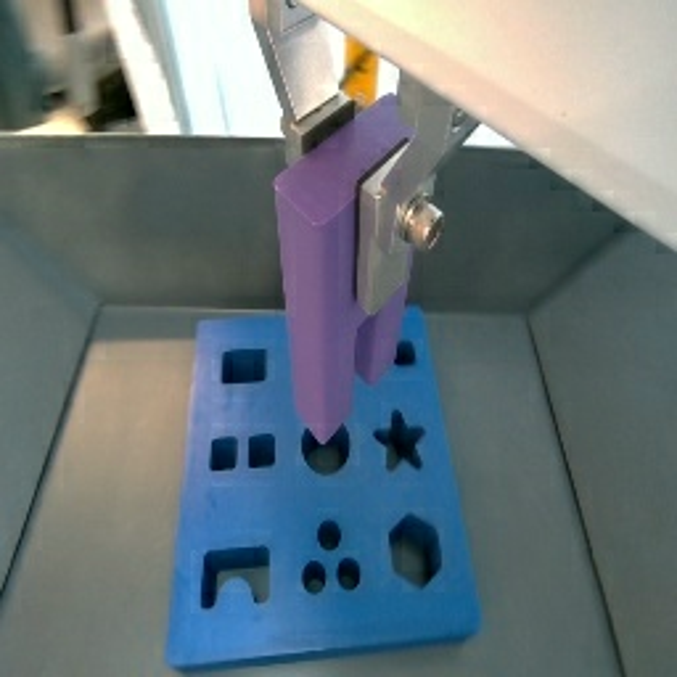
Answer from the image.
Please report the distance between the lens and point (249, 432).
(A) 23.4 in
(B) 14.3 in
B
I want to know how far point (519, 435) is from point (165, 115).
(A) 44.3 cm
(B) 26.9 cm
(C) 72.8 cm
A
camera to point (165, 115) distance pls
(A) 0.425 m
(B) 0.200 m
A
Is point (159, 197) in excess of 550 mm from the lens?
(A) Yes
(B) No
B
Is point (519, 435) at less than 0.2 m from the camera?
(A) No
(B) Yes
A
